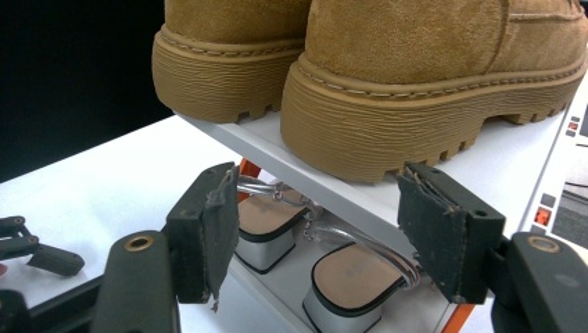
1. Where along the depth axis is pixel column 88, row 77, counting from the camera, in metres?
0.958
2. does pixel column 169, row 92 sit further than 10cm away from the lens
yes
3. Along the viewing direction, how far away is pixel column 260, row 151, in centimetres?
16.7
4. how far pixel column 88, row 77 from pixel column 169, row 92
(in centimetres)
99.9
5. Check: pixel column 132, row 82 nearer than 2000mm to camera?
yes
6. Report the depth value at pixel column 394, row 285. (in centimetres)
22.9
